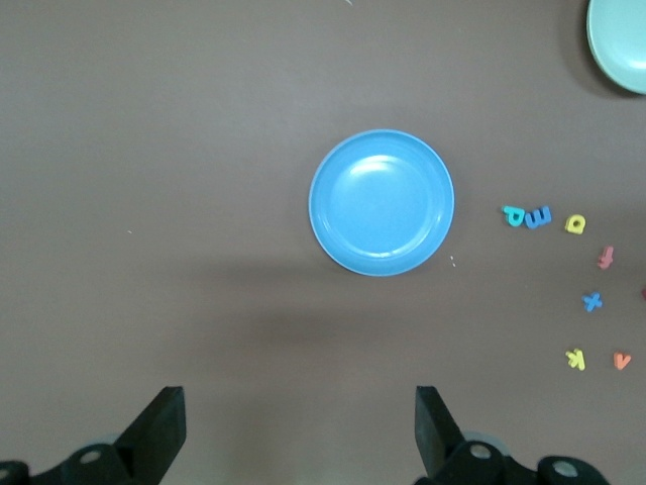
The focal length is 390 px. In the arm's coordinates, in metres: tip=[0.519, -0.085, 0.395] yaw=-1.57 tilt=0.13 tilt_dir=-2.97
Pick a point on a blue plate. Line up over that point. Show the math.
Blue plate: at (382, 201)
Going straight down, the gripper lands at: (312, 231)
Offset right in the image ~ 0.097 m
Offset up in the image ~ 0.042 m
Image right, in the arm's axes = (cos(yaw), sin(yaw)) = (cos(-1.57), sin(-1.57)) = (0.001, -1.000)
Image up, in the arm's axes = (-sin(yaw), cos(yaw)) = (1.000, 0.001)
Move = offset right * image right + offset up * image up = 0.097 * (0.001, -1.000) + 0.042 * (1.000, 0.001) = (0.042, -0.097) m
Target = tip + move = (0.519, -0.085) + (0.042, -0.097) = (0.561, -0.182) m
Distance to move = sqrt(0.042**2 + (-0.097)**2) = 0.106 m
Already lined up (within 0.02 m)? 0.106 >= 0.02, so no
